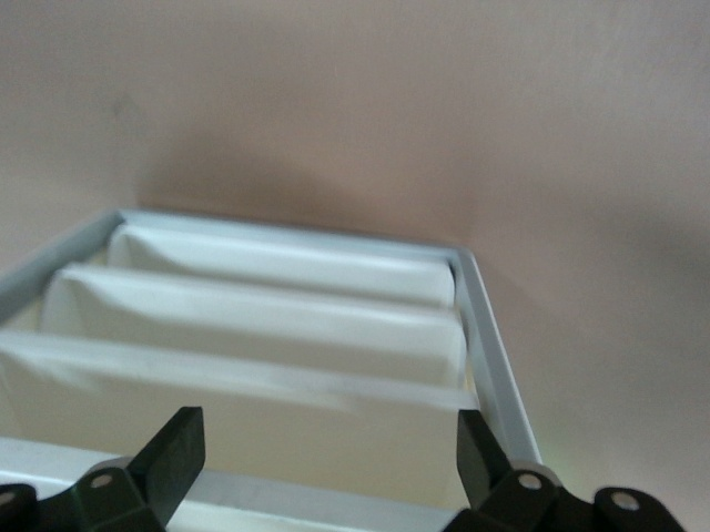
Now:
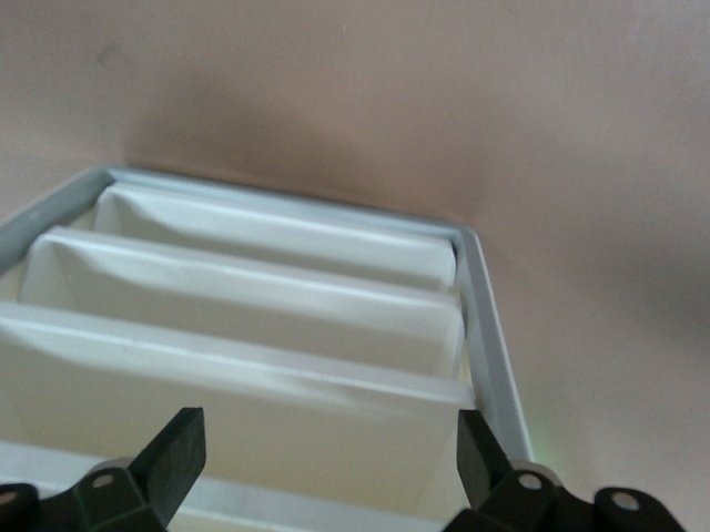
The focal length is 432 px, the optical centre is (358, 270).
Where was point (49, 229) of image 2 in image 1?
[65, 266]
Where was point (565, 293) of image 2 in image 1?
[564, 309]
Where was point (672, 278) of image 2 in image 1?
[669, 288]
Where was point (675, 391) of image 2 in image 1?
[688, 406]
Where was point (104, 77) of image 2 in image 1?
[118, 126]
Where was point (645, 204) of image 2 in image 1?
[632, 217]
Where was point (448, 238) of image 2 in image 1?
[445, 260]
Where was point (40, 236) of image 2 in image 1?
[56, 272]
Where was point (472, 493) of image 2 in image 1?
on the gripper
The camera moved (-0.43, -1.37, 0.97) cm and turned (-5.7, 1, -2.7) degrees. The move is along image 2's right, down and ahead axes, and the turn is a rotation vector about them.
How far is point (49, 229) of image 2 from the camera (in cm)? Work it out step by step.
In image 1: (65, 266)
Lens distortion: small
With the camera's turn undone = (65, 266) rotated by (5.7, -1, 2.7) degrees = (53, 208)
Parallax in y = 208 - 229 = -21 px
Pixels from centre = 208 - 270 = -62 px
Depth = (focal length · move down - pixels from centre · move ahead) / parallax = (432 · (-1.37) - (-62) · 0.97) / (-21) = (-591.84 - (-60.14)) / (-21) = -531.7 / (-21) = 25.3 cm
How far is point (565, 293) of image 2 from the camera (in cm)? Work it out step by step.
In image 1: (564, 309)
Lens distortion: small
With the camera's turn undone = (564, 309) rotated by (5.7, -1, 2.7) degrees = (553, 275)
Parallax in y = 275 - 293 = -18 px
Pixels from centre = 275 - 270 = 5 px
Depth = (focal length · move down - pixels from centre · move ahead) / parallax = (432 · (-1.37) - 5 · 0.97) / (-18) = (-591.84 - 4.85) / (-18) = -596.69 / (-18) = 33.1 cm
